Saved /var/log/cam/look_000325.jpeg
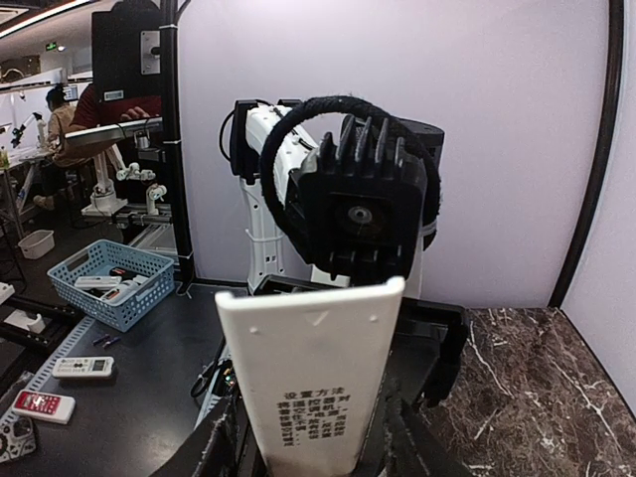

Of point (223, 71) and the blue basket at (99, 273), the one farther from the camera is the blue basket at (99, 273).
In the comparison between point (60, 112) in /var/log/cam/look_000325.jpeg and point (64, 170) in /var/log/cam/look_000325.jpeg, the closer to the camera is point (60, 112) in /var/log/cam/look_000325.jpeg.
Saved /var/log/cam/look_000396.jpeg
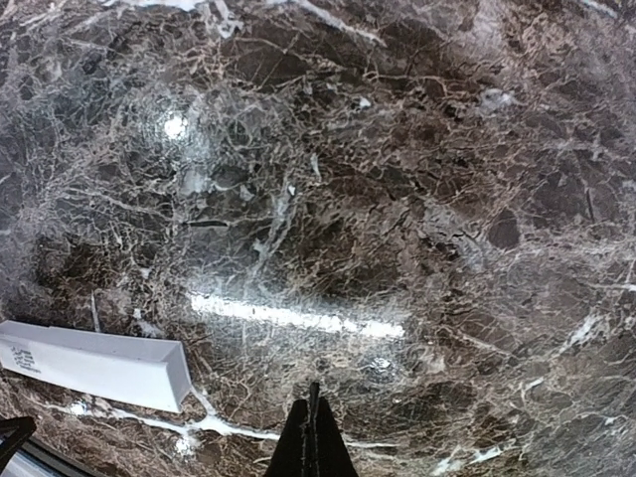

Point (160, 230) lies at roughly 0.15 m from the camera.
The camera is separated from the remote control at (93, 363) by 0.14 m.
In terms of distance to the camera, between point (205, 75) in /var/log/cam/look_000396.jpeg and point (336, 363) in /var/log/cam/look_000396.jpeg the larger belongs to point (336, 363) in /var/log/cam/look_000396.jpeg.
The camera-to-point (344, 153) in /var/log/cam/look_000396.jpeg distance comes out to 0.13 m.
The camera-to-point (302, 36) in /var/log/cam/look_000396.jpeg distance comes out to 0.12 m.
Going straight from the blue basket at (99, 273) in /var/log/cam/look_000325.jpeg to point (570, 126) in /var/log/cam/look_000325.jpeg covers 1.27 m.
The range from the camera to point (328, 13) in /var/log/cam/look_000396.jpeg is 0.12 m.
